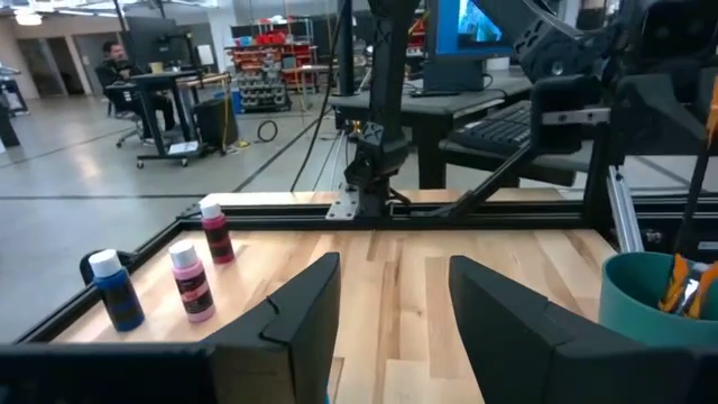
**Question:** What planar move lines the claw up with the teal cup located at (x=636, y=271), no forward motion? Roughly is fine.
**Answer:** right: 22 cm, down: 10 cm

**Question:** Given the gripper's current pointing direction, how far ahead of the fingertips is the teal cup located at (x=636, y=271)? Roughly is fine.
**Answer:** 17 cm

